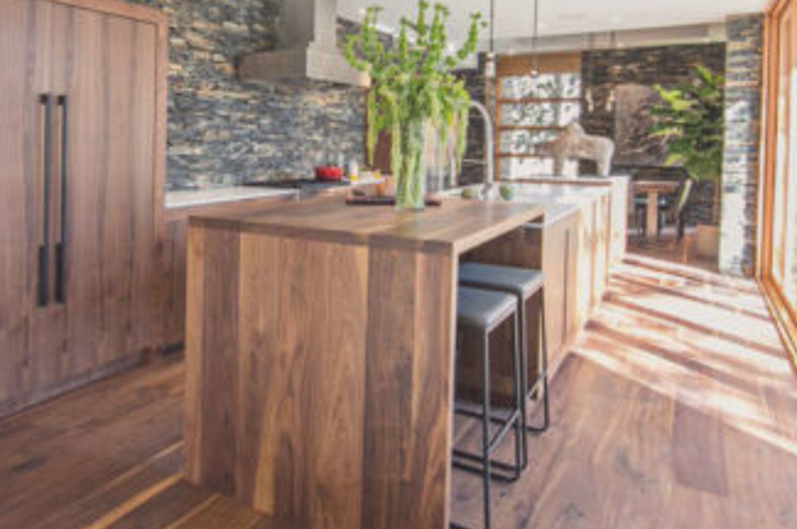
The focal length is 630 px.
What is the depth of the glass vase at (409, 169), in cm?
242.3
